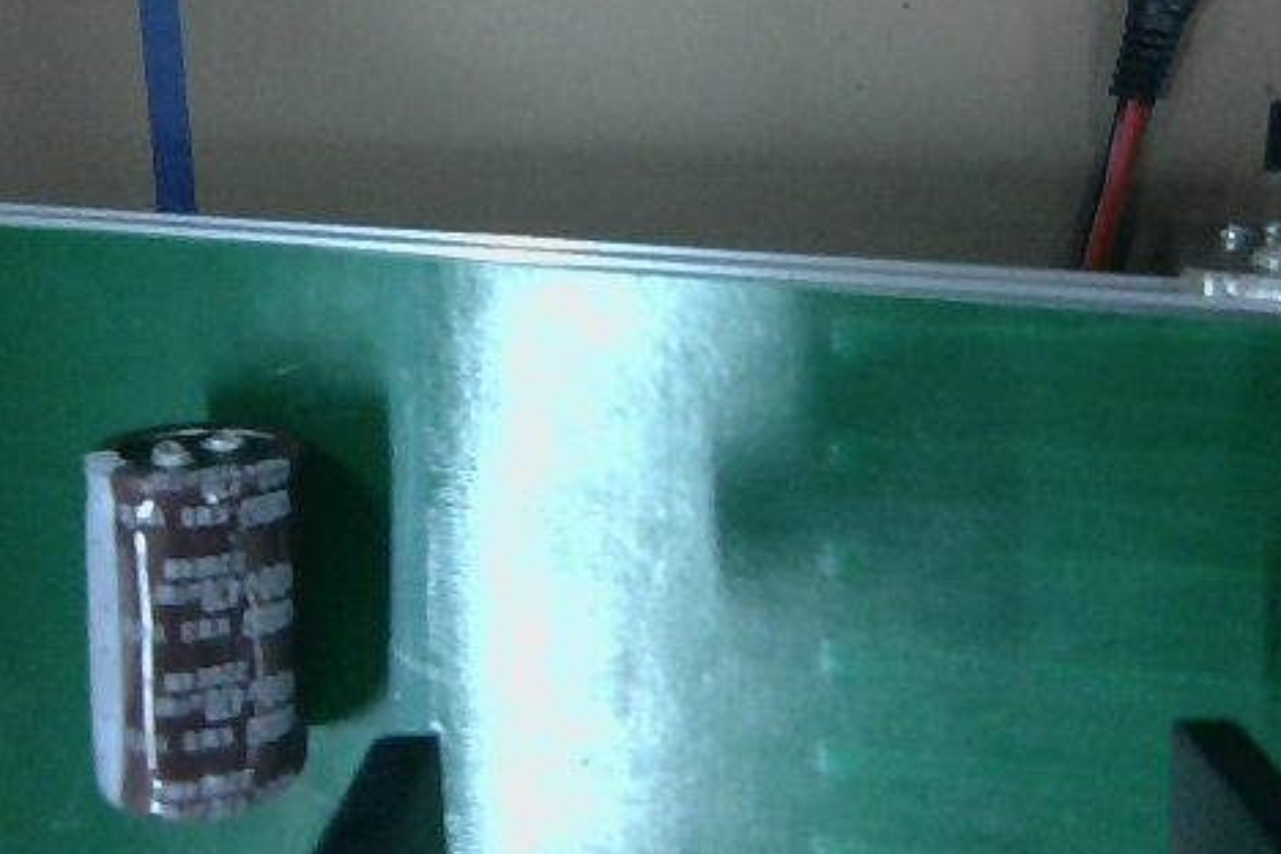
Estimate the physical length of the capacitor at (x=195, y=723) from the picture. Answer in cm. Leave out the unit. 6.0
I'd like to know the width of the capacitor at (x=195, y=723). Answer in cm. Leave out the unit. 3.0
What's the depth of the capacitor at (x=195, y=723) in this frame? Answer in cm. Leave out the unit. 19.2
